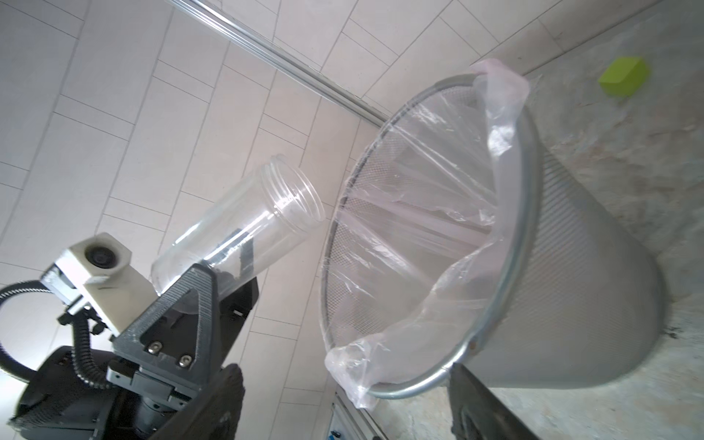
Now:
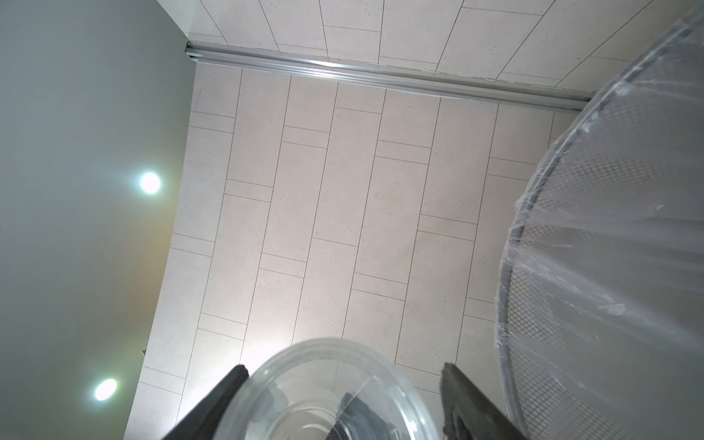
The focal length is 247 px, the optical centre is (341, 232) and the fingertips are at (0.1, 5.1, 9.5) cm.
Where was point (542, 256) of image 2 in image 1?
[353, 217]
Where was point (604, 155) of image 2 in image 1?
[385, 162]
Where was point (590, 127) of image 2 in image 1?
[379, 144]
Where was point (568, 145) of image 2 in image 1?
[370, 151]
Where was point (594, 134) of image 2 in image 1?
[380, 148]
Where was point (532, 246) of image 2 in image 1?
[349, 211]
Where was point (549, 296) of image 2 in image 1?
[353, 241]
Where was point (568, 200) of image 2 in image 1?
[368, 185]
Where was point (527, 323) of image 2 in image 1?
[340, 258]
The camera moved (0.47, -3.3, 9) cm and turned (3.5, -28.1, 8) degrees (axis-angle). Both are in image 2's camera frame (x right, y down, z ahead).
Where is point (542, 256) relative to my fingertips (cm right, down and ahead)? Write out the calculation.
In image 1: (353, 217)
Lens distortion: small
With the camera's turn undone = (353, 217) rotated by (-3.5, 28.1, -8) degrees = (486, 220)
Shift in x = 486 − 542 = -56 px
Pixels from centre = 486 − 341 = 145 px
Depth = (focal length × move right − pixels from centre × move ahead) ÷ shift = (247 × 0.47 − 145 × 9) ÷ (-56) = (116.09 − 1305) ÷ (-56) = -1188.91 ÷ (-56) = 21.2 cm
Right of the camera ≈ 17.4 cm
Down from the camera ≈ 1.9 cm
Offset = (right, down, depth) − fingertips = (17.4, 1.9, 21.2) − (0.1, 5.1, 9.5) = (17.3, -3.2, 11.7) cm
Is that point where the fingertips would close? no
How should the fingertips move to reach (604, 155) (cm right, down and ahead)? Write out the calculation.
In image 1: (385, 162)
Lens distortion: small
With the camera's turn undone = (385, 162) rotated by (-3.5, 28.1, -8) degrees = (519, 148)
Shift in x = 519 − 604 = -85 px
Pixels from centre = 519 − 341 = 178 px
Depth = (focal length × move right − pixels from centre × move ahead) ÷ shift = (247 × 0.47 − 178 × 9) ÷ (-85) = (116.09 − 1602) ÷ (-85) = -1485.91 ÷ (-85) = 17.5 cm
Right of the camera ≈ 18.7 cm
Down from the camera ≈ -5.2 cm
Offset = (right, down, depth) − fingertips = (18.7, -5.2, 17.5) − (0.1, 5.1, 9.5) = (18.6, -10.3, 8.0) cm
Is that point where the fingertips would close? no
